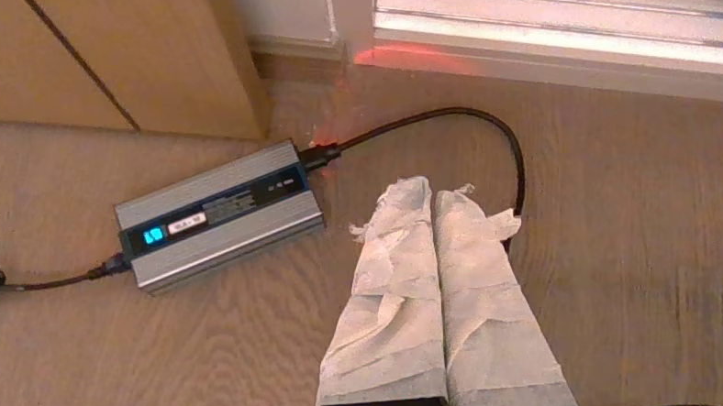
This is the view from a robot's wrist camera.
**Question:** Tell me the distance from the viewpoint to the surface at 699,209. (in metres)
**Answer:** 0.762

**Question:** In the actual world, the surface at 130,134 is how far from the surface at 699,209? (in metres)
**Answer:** 0.747

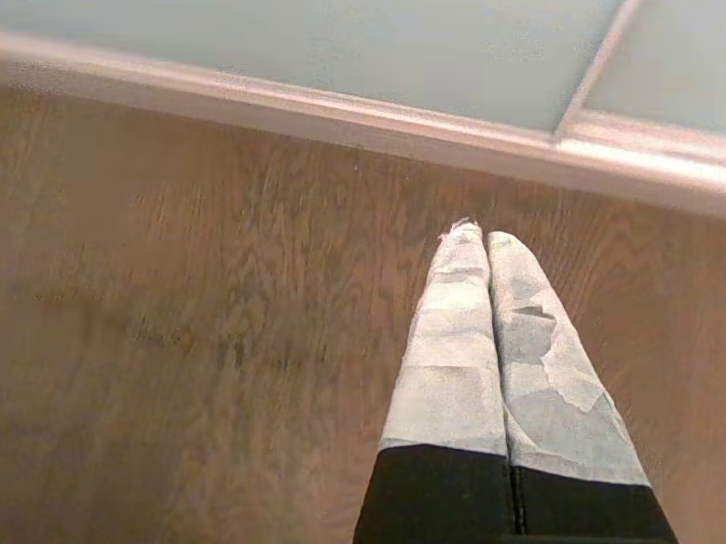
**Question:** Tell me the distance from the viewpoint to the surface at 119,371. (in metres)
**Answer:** 0.724

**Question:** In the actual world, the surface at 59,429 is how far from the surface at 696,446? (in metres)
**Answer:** 0.747

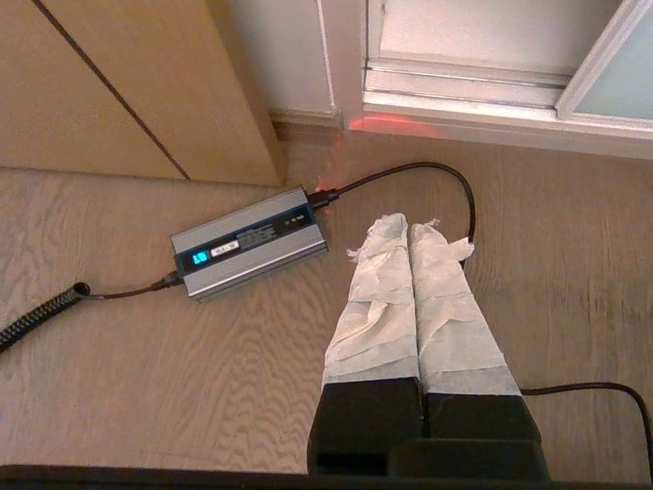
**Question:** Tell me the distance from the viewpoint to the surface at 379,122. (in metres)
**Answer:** 0.801

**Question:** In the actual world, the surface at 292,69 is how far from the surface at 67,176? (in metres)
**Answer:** 0.461

